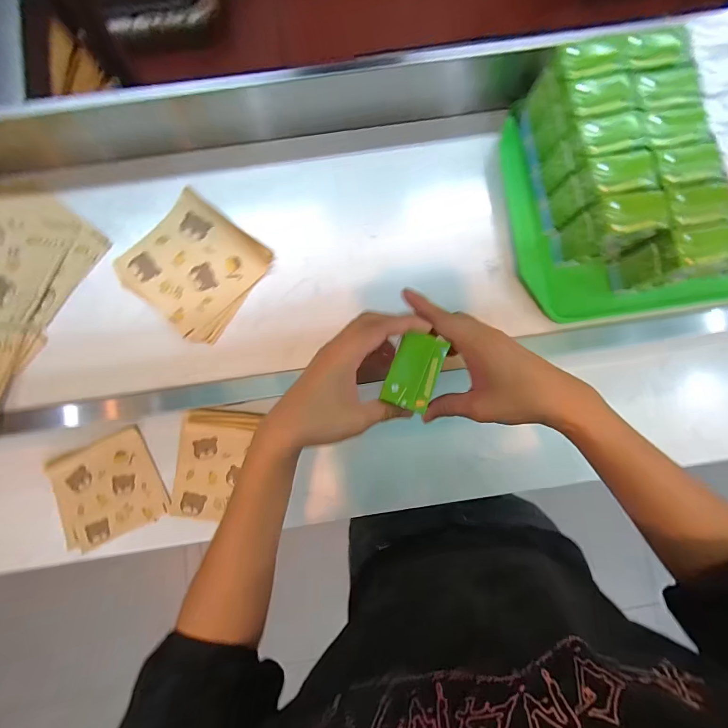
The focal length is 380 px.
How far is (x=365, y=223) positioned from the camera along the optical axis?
1.624 ft

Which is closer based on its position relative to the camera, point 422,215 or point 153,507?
point 422,215

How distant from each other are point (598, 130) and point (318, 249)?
328 mm

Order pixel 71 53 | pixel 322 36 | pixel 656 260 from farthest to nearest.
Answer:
pixel 322 36
pixel 71 53
pixel 656 260

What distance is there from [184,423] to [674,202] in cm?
67.5

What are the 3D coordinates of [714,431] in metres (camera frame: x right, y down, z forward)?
(0.568, 0.109, 0.613)

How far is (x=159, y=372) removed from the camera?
0.468 m

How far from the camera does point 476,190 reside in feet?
1.642

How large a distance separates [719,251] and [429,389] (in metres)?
0.334

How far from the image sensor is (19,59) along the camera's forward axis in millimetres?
478

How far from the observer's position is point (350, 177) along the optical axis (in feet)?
1.621

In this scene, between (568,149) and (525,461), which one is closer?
(568,149)

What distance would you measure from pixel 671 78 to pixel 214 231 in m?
0.534

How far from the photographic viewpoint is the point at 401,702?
0.229 meters

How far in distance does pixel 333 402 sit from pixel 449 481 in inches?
14.04

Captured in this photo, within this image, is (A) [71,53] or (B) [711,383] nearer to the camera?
(B) [711,383]

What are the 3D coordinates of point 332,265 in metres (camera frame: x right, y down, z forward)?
(-0.041, -0.128, 0.490)

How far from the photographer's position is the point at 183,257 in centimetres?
48.4

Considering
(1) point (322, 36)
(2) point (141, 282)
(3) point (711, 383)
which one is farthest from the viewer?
(1) point (322, 36)

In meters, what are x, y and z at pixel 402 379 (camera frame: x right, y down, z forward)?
(0.033, 0.013, 0.319)

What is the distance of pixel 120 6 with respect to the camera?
3.985 feet

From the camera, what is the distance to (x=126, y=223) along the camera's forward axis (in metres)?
0.506

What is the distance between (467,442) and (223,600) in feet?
1.292
